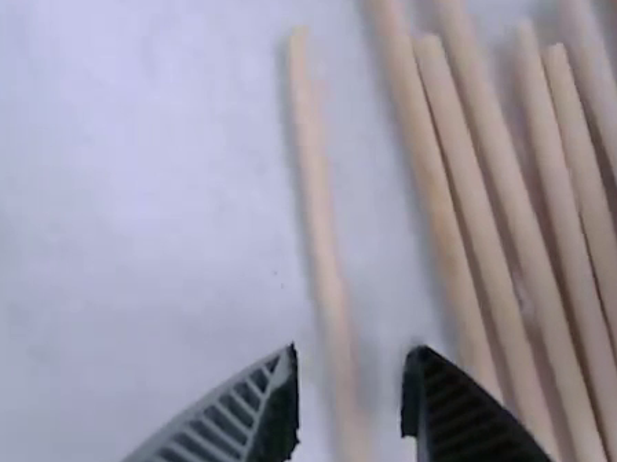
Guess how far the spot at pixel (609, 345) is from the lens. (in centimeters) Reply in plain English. The image puts the spot at pixel (609, 345) at a depth of 12.4 cm.
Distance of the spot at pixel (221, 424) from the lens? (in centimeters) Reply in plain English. From the lens, the spot at pixel (221, 424) is about 10.3 cm away.
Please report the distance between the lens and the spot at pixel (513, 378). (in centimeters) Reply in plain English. The estimated depth of the spot at pixel (513, 378) from the camera is 12.7 cm.
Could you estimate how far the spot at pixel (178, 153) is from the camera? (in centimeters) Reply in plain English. The camera depth at the spot at pixel (178, 153) is 13.4 cm.
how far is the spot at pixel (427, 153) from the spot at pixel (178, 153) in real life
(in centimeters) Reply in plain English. The distance from the spot at pixel (178, 153) to the spot at pixel (427, 153) is 5.2 cm.
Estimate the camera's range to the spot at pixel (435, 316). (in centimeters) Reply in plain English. The image puts the spot at pixel (435, 316) at a depth of 12.8 cm.
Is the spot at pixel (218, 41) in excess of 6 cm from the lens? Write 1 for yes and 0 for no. 1
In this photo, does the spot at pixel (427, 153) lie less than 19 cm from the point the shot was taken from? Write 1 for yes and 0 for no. 1
